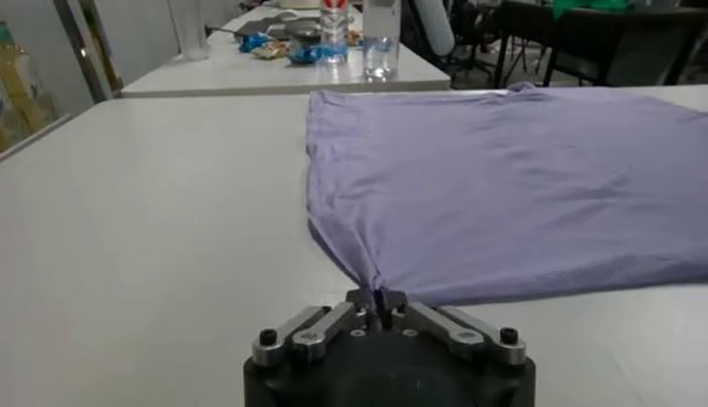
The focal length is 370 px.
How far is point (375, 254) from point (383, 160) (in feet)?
0.501

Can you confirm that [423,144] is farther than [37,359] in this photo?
Yes

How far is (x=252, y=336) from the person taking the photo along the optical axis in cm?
20.6

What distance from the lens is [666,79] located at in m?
2.159

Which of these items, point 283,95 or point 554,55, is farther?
point 554,55

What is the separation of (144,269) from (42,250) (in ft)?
0.289

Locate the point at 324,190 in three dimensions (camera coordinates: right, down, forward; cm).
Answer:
(-2.7, -1.7, 33.5)

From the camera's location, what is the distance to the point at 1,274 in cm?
24.7

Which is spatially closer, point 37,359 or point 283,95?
point 37,359

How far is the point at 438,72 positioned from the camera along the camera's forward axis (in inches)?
28.22

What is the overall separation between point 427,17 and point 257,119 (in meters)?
1.930

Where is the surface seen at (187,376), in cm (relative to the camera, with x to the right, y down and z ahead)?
(-8.6, 8.6, 18.6)

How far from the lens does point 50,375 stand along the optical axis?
0.185 meters

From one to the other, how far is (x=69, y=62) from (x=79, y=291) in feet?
6.089

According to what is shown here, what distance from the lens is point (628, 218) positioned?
29.9 centimetres

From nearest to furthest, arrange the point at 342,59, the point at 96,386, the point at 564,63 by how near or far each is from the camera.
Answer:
the point at 96,386
the point at 342,59
the point at 564,63

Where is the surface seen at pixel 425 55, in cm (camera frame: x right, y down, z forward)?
(45.6, -98.5, 233.5)

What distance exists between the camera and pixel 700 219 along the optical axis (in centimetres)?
29.7

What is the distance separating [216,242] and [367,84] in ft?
1.564

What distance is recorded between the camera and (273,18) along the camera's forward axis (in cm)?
147.0

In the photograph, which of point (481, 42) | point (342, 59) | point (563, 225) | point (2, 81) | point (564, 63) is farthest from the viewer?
point (481, 42)

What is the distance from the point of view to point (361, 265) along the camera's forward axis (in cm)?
25.1

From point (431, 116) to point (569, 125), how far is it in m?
0.178
